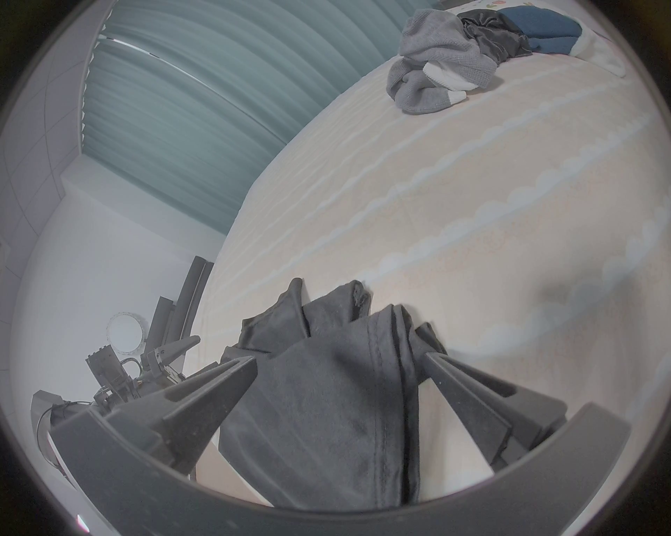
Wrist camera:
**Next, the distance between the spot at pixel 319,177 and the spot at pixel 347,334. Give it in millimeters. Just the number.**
308

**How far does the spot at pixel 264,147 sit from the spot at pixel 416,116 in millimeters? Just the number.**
1599

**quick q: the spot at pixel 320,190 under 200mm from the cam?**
Nope.

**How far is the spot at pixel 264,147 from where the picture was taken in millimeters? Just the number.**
1345

